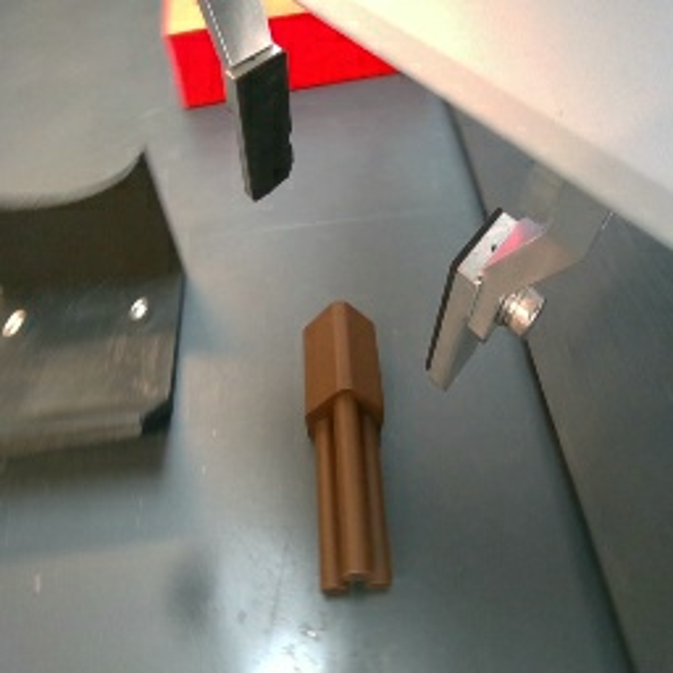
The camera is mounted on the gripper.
Need depth of the point at (174, 130) from the camera.
Options: 495 mm | 348 mm
348 mm
please estimate depth for the point at (285, 151)
Options: 261 mm | 149 mm
149 mm
What's the depth to the point at (358, 85)?
Options: 182 mm | 370 mm
370 mm
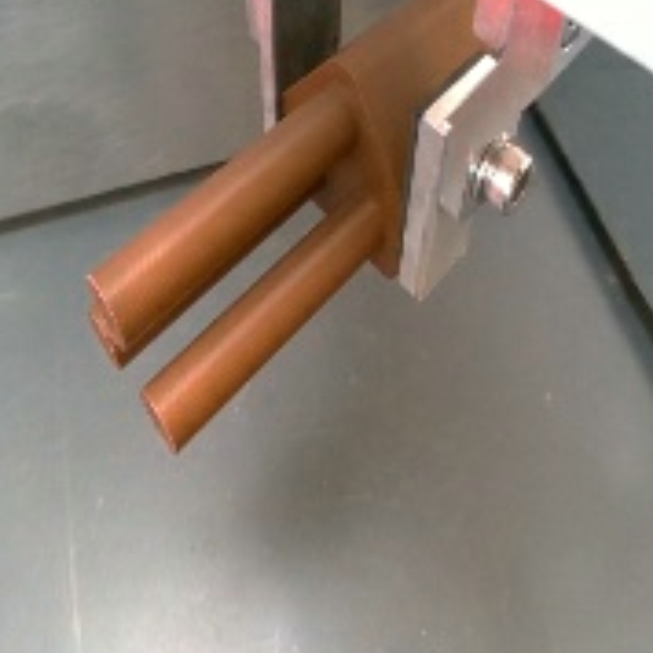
Need depth of the point at (273, 574) from the camera.
Options: 50 mm | 81 mm | 211 mm | 131 mm
211 mm
please estimate depth for the point at (9, 9)
Options: 142 mm | 247 mm
247 mm
What's the depth to the point at (332, 247)?
Options: 65 mm | 254 mm | 129 mm | 502 mm
129 mm
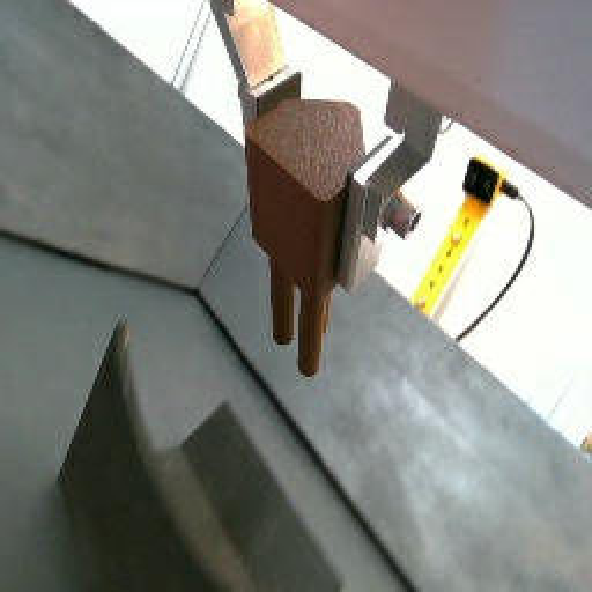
Need depth of the point at (181, 84) from the camera.
Options: 477 mm | 230 mm | 986 mm
986 mm
please estimate depth for the point at (163, 45)
Options: 983 mm | 2093 mm
983 mm
What's the depth to the point at (156, 223)?
Options: 278 mm | 437 mm | 689 mm | 176 mm
437 mm
